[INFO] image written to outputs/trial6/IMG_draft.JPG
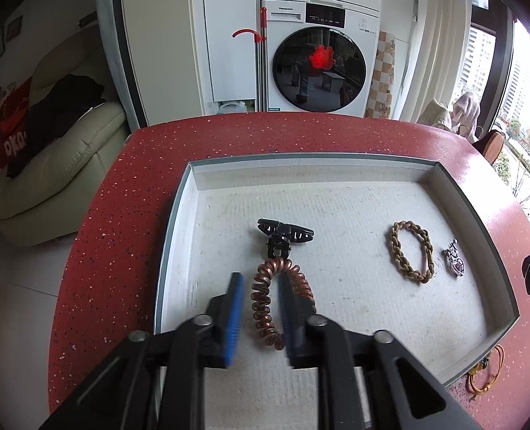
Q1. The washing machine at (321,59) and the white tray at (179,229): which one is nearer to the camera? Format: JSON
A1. {"value": "white tray"}

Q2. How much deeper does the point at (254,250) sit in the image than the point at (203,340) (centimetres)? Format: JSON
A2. {"value_cm": 9.7}

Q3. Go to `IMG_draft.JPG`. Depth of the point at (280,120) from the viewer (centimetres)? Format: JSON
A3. {"value_cm": 32.2}

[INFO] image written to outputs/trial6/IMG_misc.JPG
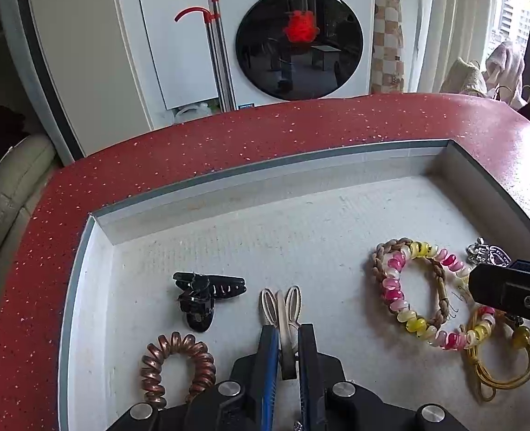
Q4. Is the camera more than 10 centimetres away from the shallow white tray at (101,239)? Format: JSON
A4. {"value": true}

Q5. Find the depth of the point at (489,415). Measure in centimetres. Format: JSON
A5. {"value_cm": 8.3}

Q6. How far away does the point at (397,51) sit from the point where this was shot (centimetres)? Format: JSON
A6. {"value_cm": 104.4}

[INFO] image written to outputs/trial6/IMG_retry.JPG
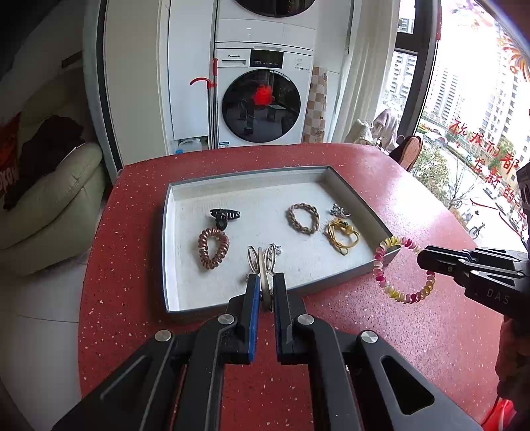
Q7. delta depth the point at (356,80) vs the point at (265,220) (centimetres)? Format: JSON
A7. {"value_cm": 63.3}

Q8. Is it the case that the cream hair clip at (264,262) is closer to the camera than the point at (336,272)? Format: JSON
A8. {"value": true}

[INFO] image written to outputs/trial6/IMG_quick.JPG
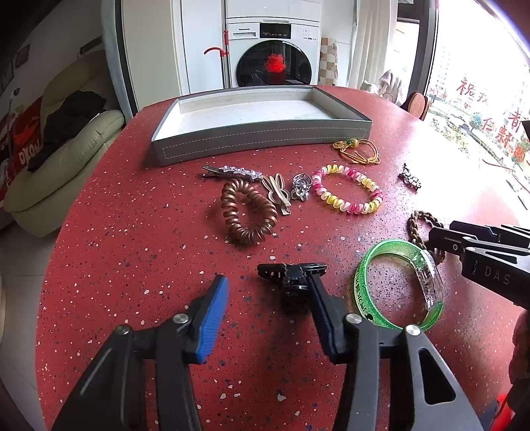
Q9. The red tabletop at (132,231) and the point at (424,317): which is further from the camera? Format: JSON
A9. {"value": "red tabletop at (132,231)"}

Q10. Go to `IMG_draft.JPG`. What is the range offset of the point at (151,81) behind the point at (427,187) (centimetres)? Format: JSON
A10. {"value_cm": 42.5}

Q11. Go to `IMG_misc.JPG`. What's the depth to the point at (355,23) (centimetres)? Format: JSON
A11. {"value_cm": 91.0}

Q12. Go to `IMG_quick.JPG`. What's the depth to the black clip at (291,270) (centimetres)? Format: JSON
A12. {"value_cm": 12.1}

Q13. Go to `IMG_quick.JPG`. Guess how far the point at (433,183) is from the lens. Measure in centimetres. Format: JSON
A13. {"value_cm": 20.8}

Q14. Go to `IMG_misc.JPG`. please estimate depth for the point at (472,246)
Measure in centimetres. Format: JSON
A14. {"value_cm": 15.4}

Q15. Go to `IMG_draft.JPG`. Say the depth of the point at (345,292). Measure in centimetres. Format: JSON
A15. {"value_cm": 14.1}

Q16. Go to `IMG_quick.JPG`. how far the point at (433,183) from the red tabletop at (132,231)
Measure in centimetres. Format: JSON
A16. {"value_cm": 36.2}

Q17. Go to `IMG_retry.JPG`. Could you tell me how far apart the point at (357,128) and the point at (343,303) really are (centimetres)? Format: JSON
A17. {"value_cm": 95.8}

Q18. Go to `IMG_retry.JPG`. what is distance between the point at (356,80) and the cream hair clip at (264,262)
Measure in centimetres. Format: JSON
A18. {"value_cm": 132.6}

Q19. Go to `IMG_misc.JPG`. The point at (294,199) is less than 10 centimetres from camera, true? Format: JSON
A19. {"value": false}

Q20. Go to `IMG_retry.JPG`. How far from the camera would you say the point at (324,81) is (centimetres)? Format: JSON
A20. {"value_cm": 110.5}

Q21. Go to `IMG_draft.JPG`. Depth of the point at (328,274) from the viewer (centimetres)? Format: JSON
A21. {"value_cm": 15.1}

